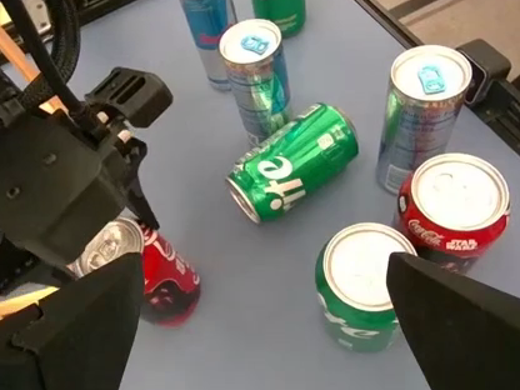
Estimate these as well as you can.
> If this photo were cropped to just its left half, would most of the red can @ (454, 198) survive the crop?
no
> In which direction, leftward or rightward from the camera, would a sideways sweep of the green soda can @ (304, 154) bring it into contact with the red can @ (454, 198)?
rightward
